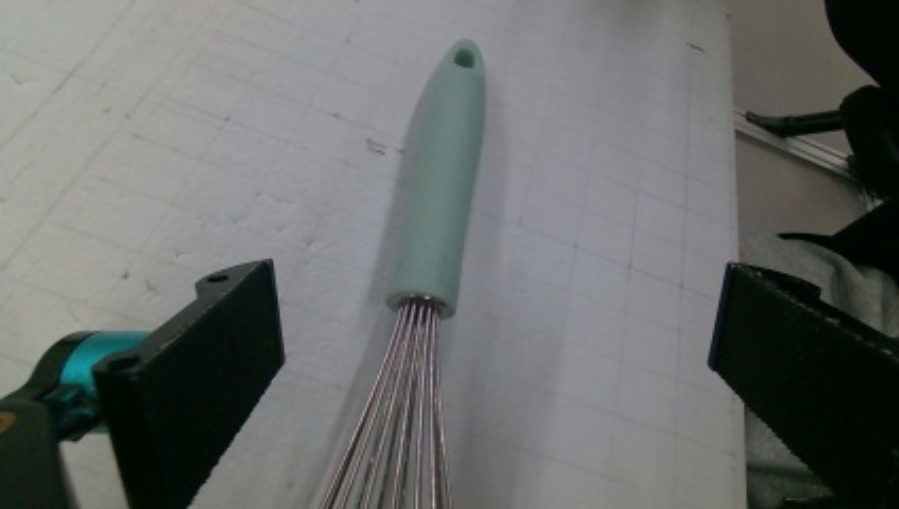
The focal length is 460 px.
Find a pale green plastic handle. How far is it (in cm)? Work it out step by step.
Location: (442, 160)
Opposite edges: (408, 171), (473, 181)
Apparent span = √((473 - 408)² + (181 - 171)²) = 66 px
Actual span ≈ 2.3 cm
Distance from the camera = focal length × actual span / apparent span = 460 × 2.3 / 66 = 16.0 cm
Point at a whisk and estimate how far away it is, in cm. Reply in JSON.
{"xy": [391, 474], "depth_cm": 13.1}
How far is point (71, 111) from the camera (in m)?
0.160
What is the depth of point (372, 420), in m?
0.134
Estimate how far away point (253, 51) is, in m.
0.190
